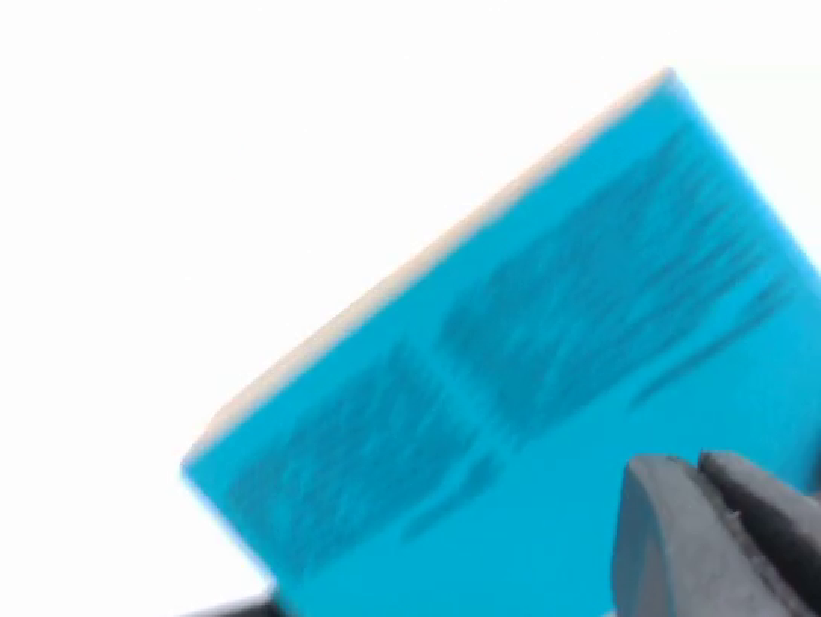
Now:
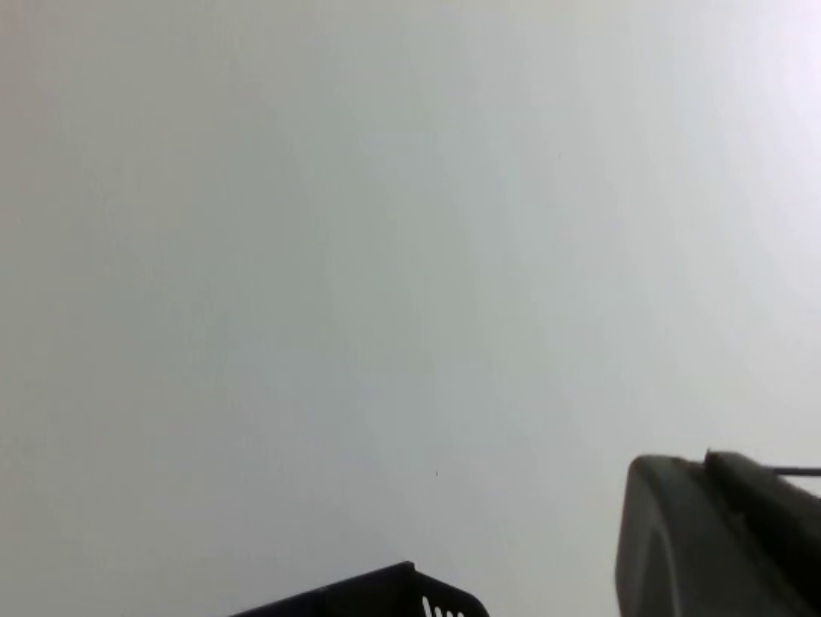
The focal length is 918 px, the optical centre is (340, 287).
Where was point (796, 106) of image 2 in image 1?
out of view
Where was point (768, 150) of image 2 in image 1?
out of view
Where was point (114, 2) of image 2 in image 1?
out of view
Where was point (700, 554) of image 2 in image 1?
on the gripper
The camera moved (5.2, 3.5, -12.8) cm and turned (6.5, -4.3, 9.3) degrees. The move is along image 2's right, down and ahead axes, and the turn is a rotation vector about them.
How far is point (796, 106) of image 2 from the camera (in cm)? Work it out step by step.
Match in image 1: out of view, so can't triangulate
Depth by eye: about 68.5 cm
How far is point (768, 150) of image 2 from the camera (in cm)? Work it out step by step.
Match in image 1: out of view, so can't triangulate
Depth by eye: about 68.0 cm
